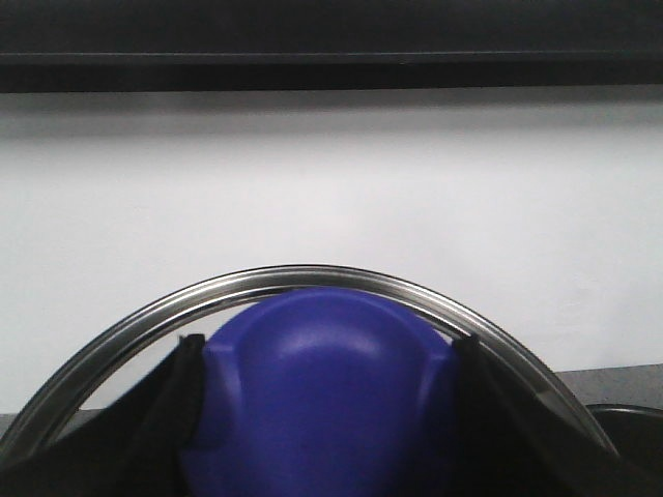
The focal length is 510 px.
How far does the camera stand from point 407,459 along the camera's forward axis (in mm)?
106

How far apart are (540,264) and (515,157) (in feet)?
0.352

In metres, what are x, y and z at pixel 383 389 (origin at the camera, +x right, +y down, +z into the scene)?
(0.011, 0.035, 0.112)

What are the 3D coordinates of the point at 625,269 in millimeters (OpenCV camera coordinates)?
(270, 39, 476)

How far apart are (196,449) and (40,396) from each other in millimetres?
80

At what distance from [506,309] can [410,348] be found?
1.306 feet

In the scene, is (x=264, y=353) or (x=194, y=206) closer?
(x=264, y=353)

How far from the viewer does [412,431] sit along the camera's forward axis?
10.7cm

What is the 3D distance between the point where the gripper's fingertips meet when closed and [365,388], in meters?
0.009

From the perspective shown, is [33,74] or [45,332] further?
[45,332]

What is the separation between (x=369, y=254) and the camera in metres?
0.444

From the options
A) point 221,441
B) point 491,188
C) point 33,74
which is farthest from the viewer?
point 491,188

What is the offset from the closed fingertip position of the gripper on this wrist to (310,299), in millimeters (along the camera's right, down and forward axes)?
(-5, -16, 4)

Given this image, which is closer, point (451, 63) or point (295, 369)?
point (295, 369)

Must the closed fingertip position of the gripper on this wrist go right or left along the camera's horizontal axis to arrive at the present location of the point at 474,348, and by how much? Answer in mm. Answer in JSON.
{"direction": "right", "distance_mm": 32}

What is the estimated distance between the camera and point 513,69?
1.064ft

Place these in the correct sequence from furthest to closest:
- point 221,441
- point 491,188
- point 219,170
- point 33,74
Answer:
point 491,188 → point 219,170 → point 33,74 → point 221,441

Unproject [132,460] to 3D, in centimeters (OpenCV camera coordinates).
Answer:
(-3.1, 3.6, 8.0)

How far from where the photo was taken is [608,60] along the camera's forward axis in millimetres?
328

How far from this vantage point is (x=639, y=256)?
0.470 m

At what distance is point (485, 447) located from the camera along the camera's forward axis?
9.9 cm

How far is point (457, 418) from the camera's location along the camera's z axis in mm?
104

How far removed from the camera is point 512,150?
0.419 metres

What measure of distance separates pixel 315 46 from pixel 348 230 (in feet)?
0.550

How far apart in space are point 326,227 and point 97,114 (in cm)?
19.3

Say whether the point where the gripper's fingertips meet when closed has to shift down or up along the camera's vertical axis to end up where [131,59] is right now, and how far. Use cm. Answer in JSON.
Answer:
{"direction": "up", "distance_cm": 12.9}

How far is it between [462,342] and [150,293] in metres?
0.373
